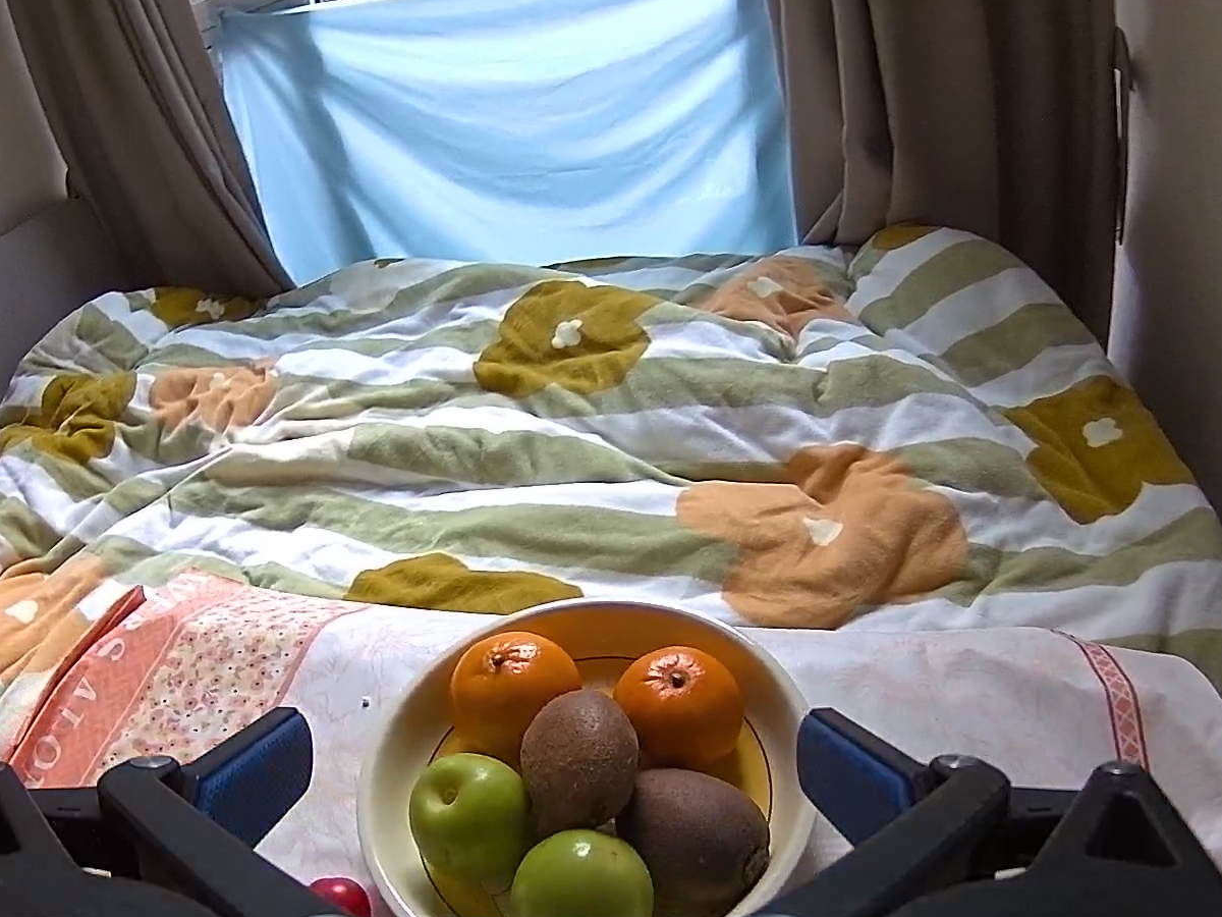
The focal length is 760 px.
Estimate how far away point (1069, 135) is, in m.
0.93
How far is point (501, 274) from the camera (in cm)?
116.7
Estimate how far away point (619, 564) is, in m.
0.72
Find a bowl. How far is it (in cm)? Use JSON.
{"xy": [601, 632], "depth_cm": 39.3}
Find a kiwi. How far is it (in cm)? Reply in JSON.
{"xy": [578, 752], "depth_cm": 29.5}
